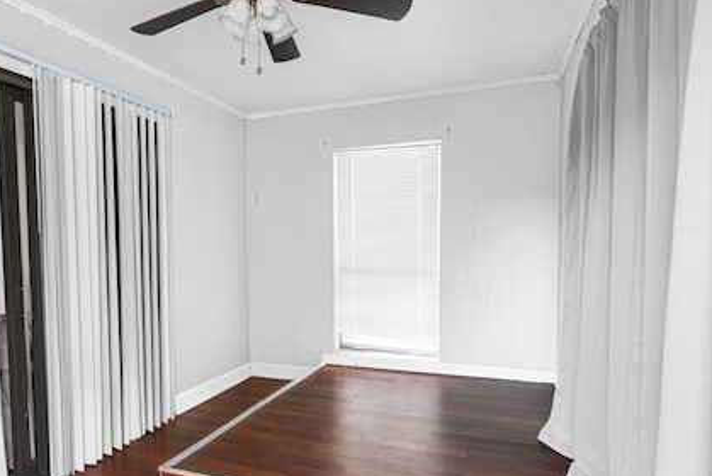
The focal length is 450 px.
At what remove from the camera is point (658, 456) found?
1.22 m

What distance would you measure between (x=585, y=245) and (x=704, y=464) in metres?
1.44

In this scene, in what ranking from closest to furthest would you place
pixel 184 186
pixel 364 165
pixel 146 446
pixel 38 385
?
pixel 38 385
pixel 146 446
pixel 184 186
pixel 364 165

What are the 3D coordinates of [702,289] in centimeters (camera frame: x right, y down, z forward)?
(85, 14, 122)

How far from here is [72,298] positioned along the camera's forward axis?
2.47 meters

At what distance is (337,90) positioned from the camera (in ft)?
13.4

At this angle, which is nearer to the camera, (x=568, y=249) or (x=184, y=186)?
(x=568, y=249)

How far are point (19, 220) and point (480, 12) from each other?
2.90 m

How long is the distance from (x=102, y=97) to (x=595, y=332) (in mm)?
3072

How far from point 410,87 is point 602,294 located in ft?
8.36

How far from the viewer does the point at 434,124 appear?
4225 millimetres

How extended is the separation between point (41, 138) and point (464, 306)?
3409 millimetres

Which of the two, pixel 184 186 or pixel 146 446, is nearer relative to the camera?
pixel 146 446

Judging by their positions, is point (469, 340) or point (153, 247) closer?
point (153, 247)

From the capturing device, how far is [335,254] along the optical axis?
4.46m

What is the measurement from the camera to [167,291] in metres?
3.28

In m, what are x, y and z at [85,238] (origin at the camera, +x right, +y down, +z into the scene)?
(-1.65, 0.01, 2.59)

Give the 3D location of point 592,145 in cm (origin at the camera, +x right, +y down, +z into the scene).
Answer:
(116, -45, 246)

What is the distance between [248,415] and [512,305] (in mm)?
2383

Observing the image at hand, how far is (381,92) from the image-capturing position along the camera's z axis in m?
4.19

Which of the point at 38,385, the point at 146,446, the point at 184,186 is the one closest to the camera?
the point at 38,385

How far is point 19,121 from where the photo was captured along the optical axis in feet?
7.84

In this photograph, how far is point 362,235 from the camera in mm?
4438
